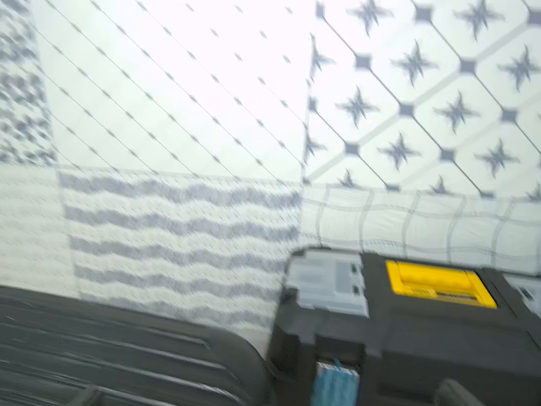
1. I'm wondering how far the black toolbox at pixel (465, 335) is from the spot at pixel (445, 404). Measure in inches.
12.2in
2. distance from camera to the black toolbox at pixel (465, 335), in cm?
34.5cm
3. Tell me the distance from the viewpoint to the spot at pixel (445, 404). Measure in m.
0.087m
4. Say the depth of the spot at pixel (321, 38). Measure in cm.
44.4cm
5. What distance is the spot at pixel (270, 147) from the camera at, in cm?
50.1cm
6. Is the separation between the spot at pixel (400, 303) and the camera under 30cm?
nope
